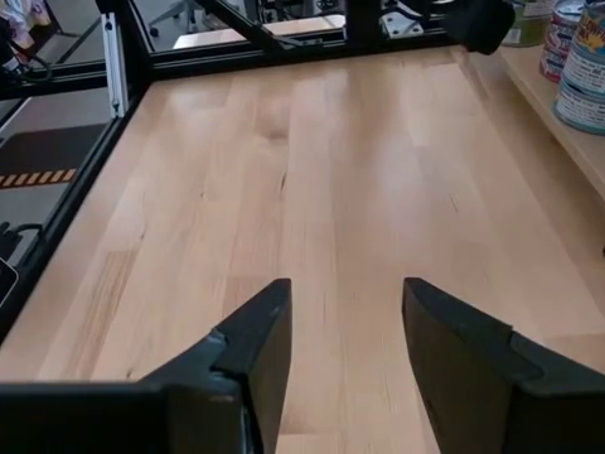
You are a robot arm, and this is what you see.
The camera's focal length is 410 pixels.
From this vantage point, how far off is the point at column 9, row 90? It's roughly 27.8 inches from the lens.
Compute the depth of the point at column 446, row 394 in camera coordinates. Approximately 3.1 inches.
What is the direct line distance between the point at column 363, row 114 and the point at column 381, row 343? ~12.5 inches
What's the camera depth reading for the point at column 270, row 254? 14.6 inches.
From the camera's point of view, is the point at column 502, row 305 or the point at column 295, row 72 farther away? The point at column 295, row 72 is further away.
